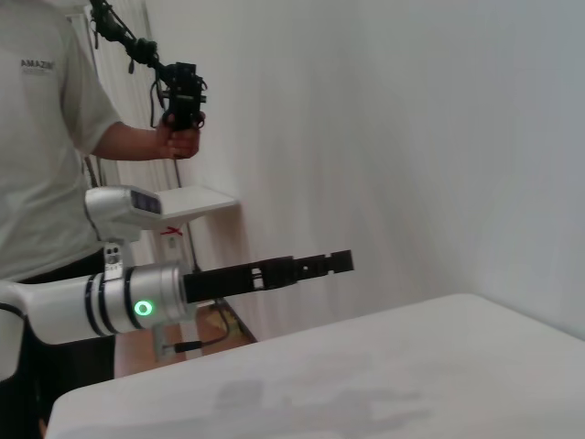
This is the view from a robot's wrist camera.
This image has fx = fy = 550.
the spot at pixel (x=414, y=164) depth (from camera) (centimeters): 91.5
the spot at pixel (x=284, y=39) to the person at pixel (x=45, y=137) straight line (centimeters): 60.0
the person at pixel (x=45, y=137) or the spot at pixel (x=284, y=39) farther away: spot at pixel (x=284, y=39)
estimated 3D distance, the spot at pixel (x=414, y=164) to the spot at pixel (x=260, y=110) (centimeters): 75.2
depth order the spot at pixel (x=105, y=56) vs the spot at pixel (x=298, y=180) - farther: spot at pixel (x=105, y=56)
